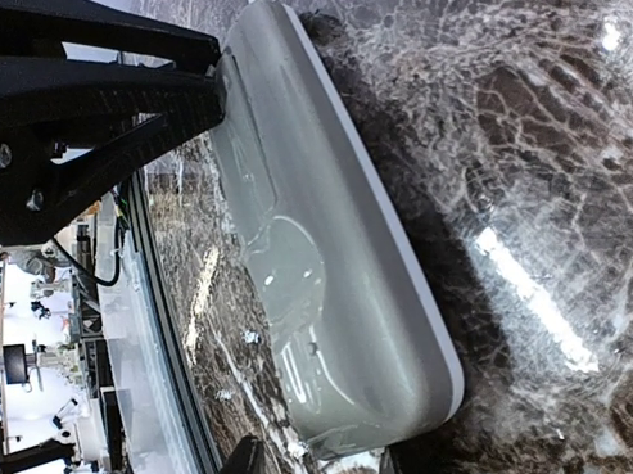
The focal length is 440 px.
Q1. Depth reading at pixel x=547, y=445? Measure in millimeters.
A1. 64 mm.

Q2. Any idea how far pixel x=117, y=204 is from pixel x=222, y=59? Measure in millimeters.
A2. 407 mm.

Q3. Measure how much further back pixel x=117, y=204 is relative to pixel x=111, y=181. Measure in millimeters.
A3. 355 mm.

